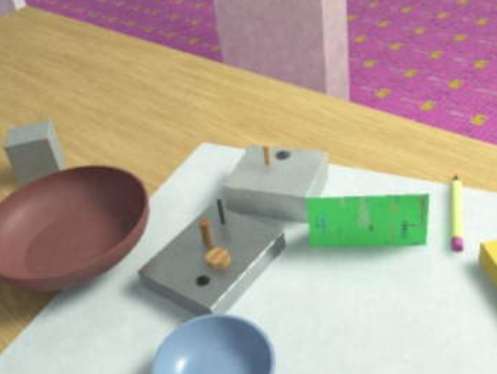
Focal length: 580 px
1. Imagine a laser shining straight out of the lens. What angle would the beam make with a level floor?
About 36 deg.
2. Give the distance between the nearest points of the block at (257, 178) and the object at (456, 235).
About 126 mm.
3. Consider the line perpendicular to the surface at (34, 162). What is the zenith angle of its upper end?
About 90 deg.
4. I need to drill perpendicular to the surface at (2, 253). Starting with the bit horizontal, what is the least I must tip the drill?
About 51 deg.
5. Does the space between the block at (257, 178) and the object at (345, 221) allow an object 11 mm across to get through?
Nope.
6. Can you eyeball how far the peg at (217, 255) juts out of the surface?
About 8 mm.
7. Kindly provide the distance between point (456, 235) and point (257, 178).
About 202 mm.
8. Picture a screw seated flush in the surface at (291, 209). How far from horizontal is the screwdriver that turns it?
About 0 deg.
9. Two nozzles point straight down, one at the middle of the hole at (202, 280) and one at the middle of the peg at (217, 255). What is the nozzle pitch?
About 27 mm.
